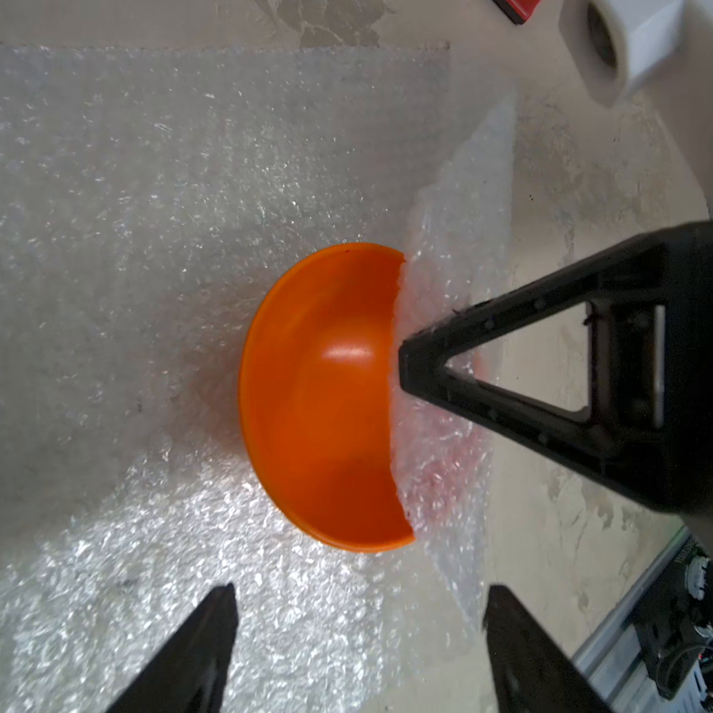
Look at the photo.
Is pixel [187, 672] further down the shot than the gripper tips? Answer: yes
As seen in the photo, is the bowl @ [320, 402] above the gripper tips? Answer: yes
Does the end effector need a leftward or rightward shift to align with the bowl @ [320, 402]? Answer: left
